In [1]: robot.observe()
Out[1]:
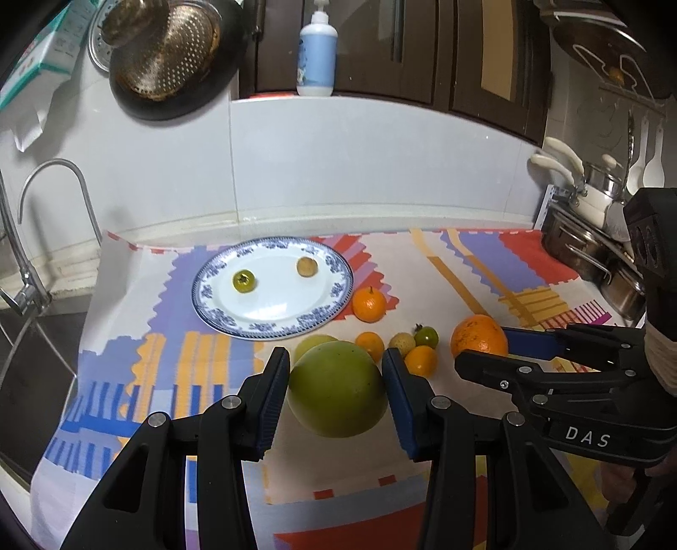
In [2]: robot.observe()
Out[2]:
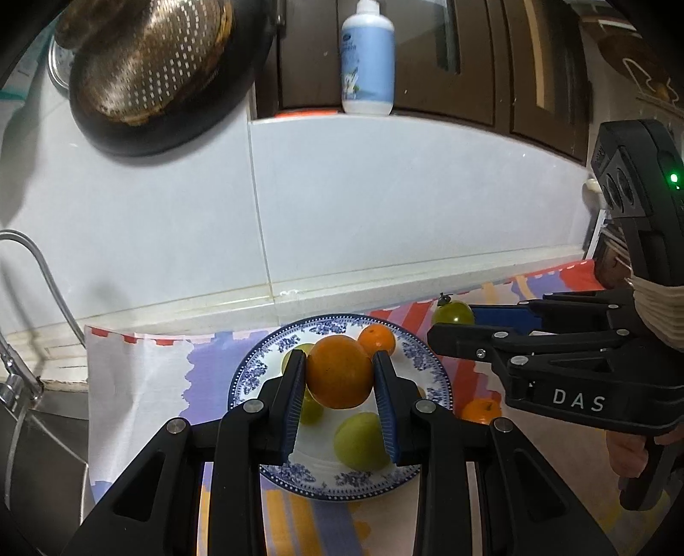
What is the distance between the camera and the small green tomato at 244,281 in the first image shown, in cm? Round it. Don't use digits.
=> Thirty-two centimetres.
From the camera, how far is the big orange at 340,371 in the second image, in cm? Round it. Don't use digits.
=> Eleven centimetres.
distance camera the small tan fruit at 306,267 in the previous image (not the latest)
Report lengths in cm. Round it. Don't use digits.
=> Thirty-five centimetres.
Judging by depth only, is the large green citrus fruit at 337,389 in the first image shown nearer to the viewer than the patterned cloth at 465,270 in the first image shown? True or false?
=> True.
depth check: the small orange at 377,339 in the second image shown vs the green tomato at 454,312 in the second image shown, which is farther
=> The small orange.
